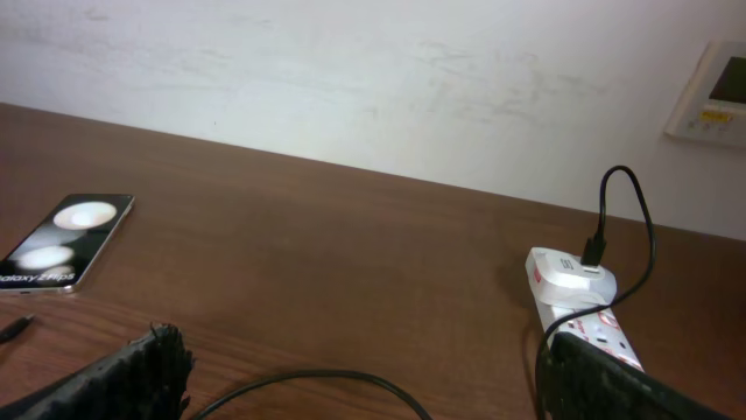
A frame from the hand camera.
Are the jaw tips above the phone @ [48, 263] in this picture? no
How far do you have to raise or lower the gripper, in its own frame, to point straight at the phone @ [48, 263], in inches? 4.5 down
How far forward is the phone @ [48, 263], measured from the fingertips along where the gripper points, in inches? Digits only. 8.4
